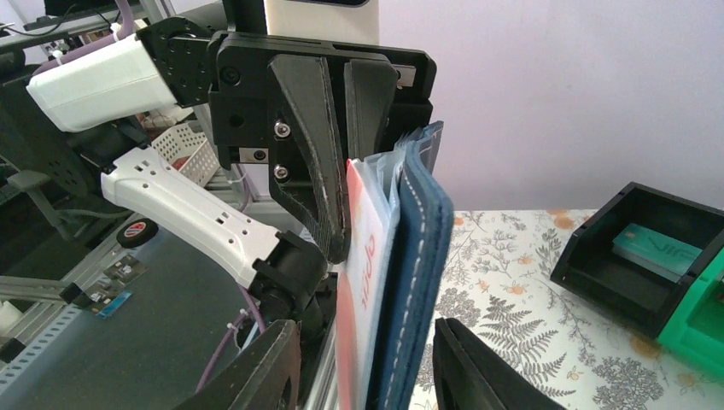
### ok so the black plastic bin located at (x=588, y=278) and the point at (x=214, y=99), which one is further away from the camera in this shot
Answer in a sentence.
The more distant is the black plastic bin located at (x=588, y=278).

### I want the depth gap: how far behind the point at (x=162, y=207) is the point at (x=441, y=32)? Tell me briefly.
Looks like 11.8 cm.

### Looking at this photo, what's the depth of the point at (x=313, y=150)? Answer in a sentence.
I'd estimate 12.2 cm.

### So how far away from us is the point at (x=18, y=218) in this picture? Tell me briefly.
Around 255.9 cm.

